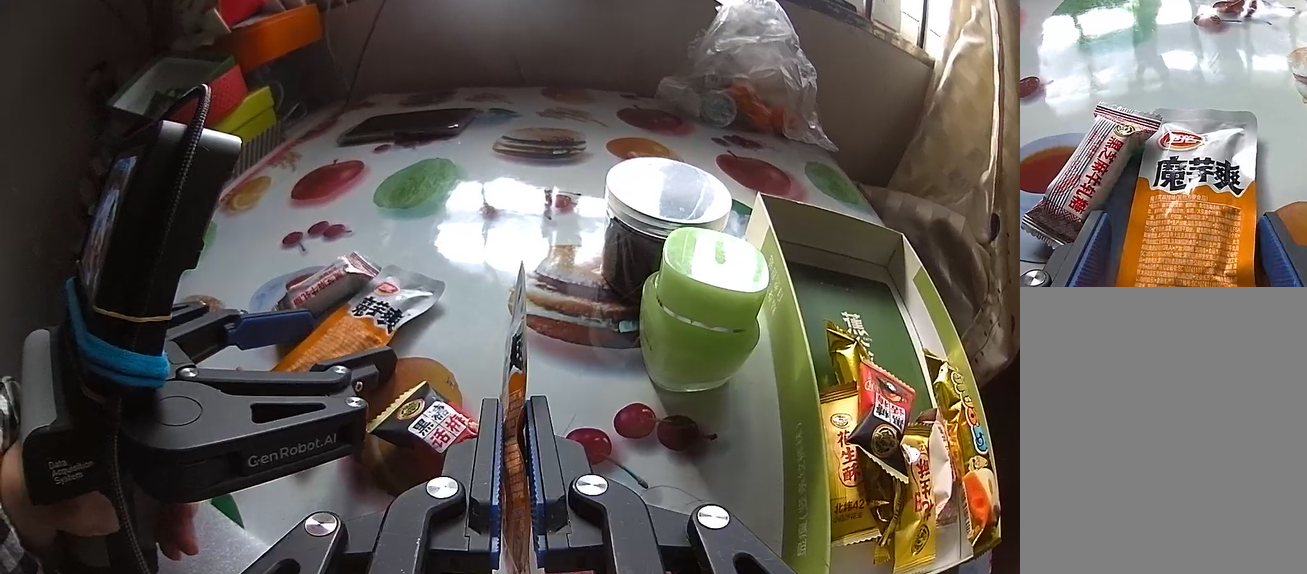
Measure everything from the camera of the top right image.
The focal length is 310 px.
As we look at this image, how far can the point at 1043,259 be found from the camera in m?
0.12

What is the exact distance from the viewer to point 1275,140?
0.484ft

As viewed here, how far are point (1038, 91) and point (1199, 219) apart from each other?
125mm

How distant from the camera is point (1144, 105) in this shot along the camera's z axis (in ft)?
0.54

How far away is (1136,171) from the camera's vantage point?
0.14m

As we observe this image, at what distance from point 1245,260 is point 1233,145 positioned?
53 millimetres

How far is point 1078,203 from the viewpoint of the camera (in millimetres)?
116

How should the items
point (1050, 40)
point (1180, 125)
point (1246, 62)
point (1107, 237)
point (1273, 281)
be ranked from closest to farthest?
1. point (1273, 281)
2. point (1107, 237)
3. point (1180, 125)
4. point (1246, 62)
5. point (1050, 40)

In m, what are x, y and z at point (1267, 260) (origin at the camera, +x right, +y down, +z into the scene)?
(0.037, 0.043, 0.101)

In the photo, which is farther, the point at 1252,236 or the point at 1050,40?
the point at 1050,40

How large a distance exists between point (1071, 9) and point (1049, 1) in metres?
0.03

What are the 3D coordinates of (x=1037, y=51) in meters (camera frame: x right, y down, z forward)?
(-0.090, -0.064, 0.198)

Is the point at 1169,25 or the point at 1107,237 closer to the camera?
the point at 1107,237

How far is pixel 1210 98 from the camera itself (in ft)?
0.54

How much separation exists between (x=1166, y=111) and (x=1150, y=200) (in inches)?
1.92

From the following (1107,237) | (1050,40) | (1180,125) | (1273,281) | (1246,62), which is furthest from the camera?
(1050,40)

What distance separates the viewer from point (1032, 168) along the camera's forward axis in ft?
0.48

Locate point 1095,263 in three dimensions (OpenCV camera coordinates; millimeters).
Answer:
(-24, 42, 99)

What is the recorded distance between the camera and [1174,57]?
0.18 metres

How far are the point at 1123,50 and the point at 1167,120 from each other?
7.2cm

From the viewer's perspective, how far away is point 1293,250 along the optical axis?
0.09 metres

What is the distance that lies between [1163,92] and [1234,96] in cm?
3.9

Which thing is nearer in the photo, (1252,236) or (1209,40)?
(1252,236)
